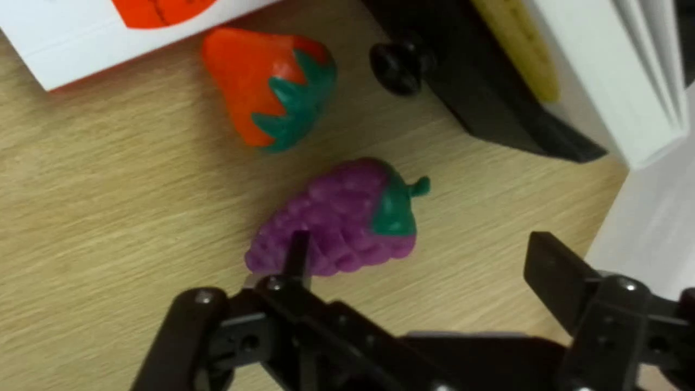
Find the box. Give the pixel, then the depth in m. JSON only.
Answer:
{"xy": [472, 93], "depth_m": 0.142}

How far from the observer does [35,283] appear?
172 mm

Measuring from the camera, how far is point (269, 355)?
11.6cm

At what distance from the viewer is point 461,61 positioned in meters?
0.13

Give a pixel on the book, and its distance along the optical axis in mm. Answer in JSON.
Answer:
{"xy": [603, 71], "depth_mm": 77}

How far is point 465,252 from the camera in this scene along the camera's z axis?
224 millimetres

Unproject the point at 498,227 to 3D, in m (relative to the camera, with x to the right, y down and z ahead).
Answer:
(0.085, 0.017, 0.223)

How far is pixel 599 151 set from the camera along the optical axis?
0.13 m

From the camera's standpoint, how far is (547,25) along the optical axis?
0.07 metres

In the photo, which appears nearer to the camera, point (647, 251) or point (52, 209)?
point (52, 209)

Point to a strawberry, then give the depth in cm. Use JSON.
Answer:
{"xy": [244, 81], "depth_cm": 13.3}

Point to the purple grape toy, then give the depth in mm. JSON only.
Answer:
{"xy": [336, 216], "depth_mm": 162}

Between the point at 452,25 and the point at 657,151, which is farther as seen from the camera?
the point at 452,25

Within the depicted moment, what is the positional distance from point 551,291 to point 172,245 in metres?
0.16

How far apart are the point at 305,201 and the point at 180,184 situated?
0.183 feet

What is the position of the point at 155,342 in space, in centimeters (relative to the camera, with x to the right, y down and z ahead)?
(-4.4, 3.3, 9.1)

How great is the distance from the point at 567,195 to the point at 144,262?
225mm

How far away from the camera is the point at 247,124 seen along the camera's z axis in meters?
0.14

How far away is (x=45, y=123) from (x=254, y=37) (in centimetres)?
8.9

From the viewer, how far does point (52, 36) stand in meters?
0.13

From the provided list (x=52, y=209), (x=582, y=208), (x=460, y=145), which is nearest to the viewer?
(x=52, y=209)
